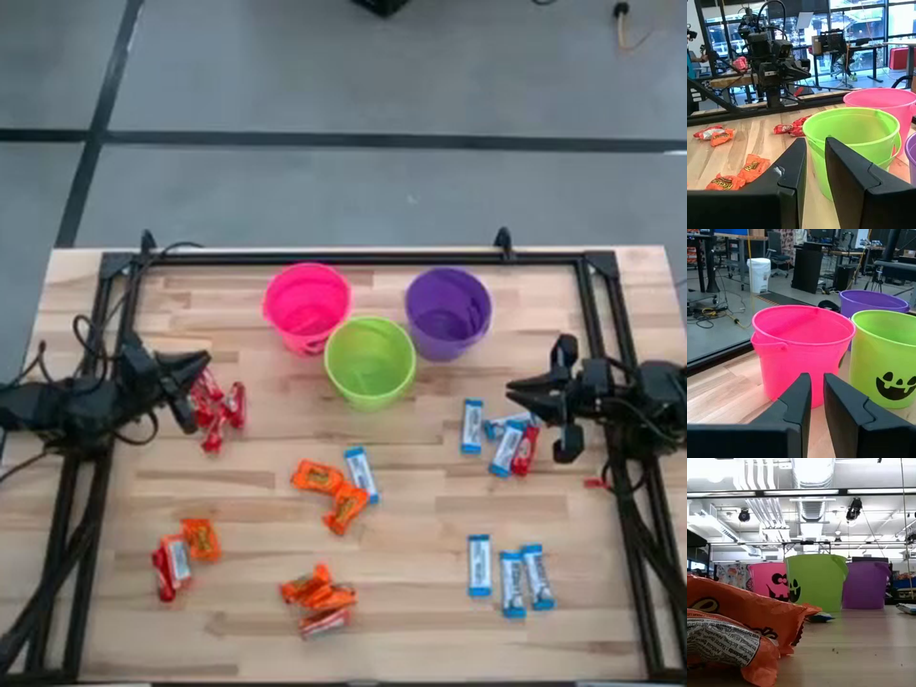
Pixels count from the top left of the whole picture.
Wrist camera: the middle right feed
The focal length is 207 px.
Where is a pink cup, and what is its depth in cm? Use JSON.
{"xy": [800, 347], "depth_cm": 23.0}
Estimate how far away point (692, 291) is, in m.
3.457
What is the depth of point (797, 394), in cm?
7.9
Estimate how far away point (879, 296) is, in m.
0.512
